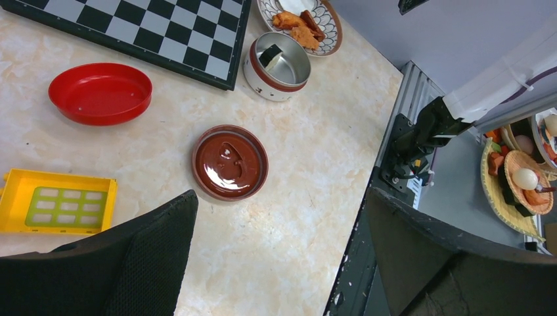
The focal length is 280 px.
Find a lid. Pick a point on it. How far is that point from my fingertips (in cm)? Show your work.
Where the fingertips would meet: at (283, 195), depth ≈ 14.9 cm
Lid: at (230, 162), depth ≈ 43.4 cm
Forward = object depth − fingertip depth = 43.4 − 14.9 = 28.5 cm
Right of the fingertips ≈ -8.1 cm
Down from the fingertips ≈ -1.2 cm
Straight-line distance = √(forward² + right² + down²) = √(28.5² + (-8.1)² + (-1.2)²) = 29.7 cm
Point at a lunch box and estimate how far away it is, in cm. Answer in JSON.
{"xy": [263, 82], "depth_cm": 47.6}
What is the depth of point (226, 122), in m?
0.46
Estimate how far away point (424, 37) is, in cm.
73.7
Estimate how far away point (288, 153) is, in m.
0.50
